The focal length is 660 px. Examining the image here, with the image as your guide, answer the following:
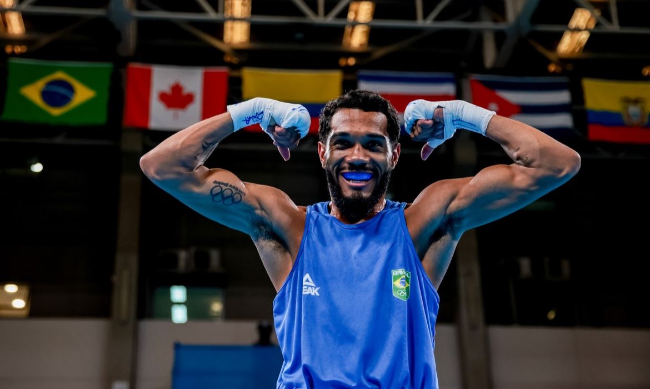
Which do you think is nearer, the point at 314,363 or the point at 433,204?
the point at 314,363

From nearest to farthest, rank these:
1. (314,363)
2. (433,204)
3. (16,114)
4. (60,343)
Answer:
(314,363)
(433,204)
(16,114)
(60,343)

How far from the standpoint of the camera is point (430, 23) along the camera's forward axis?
402 inches

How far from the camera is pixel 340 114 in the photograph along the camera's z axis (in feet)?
8.87

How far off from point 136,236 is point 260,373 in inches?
170

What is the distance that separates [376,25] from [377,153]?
25.3ft

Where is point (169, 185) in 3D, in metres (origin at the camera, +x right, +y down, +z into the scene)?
(-0.64, -0.04, 2.70)

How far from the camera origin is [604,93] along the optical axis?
966cm

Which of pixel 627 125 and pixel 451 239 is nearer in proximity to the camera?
pixel 451 239

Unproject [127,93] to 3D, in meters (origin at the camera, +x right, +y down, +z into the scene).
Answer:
(-2.79, -1.43, 9.34)

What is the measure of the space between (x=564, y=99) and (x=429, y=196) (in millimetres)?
7674

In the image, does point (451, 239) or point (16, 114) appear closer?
point (451, 239)

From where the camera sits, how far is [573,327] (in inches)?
471

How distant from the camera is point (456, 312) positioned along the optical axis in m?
11.7

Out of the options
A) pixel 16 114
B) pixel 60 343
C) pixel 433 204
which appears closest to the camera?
pixel 433 204

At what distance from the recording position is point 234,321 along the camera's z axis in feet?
36.5

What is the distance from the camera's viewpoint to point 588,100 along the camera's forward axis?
9.60m

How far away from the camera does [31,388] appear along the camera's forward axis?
10.7 metres

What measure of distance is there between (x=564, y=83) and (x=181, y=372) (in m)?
6.67

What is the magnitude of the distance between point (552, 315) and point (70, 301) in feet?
28.6

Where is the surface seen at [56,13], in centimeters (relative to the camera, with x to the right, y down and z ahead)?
(-399, -270, 984)

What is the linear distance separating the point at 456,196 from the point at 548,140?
0.42 metres

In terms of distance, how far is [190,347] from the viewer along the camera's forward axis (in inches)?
319
